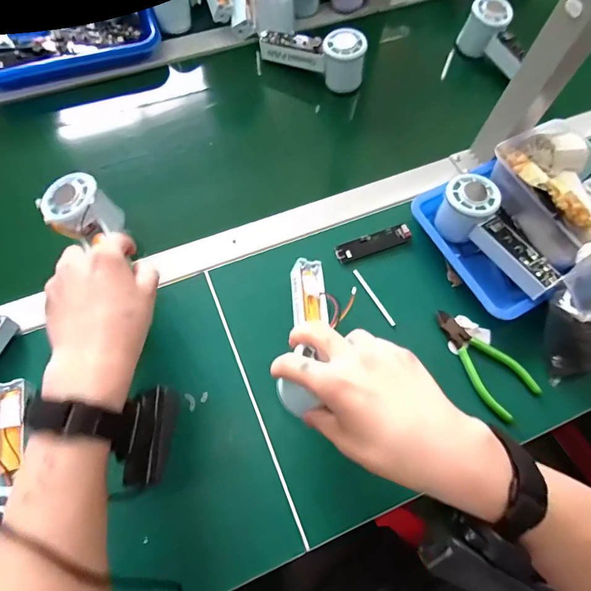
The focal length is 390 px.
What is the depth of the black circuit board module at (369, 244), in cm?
46.3
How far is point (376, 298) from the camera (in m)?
0.44
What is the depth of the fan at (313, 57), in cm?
55.0
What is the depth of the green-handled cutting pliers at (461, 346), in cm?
41.7
